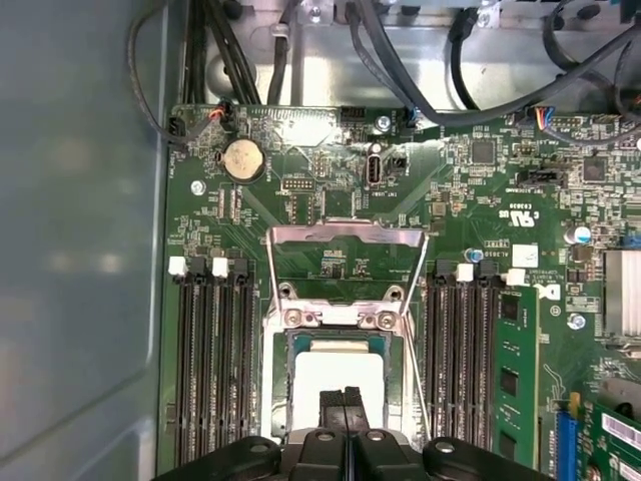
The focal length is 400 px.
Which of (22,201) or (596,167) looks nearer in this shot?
(22,201)

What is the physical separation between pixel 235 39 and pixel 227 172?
0.078 metres

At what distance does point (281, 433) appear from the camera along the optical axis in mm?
197

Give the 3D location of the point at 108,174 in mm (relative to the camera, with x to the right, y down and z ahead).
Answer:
(-81, -27, 152)

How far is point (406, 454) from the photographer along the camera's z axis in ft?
0.323

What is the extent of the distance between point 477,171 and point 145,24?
0.568 feet

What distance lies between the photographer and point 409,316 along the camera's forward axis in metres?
0.200

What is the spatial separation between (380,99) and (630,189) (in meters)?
0.138

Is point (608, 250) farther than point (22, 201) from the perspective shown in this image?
Yes

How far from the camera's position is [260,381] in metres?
0.200

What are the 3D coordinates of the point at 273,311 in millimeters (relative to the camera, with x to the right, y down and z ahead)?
(-22, 33, 197)

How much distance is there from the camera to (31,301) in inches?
4.41

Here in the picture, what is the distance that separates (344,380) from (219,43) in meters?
0.189

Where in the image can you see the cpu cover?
(346, 235)

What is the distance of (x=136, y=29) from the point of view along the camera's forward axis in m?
0.167

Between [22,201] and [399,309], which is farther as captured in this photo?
[399,309]

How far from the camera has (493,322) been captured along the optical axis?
195 millimetres

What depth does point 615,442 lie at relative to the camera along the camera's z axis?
0.537 feet
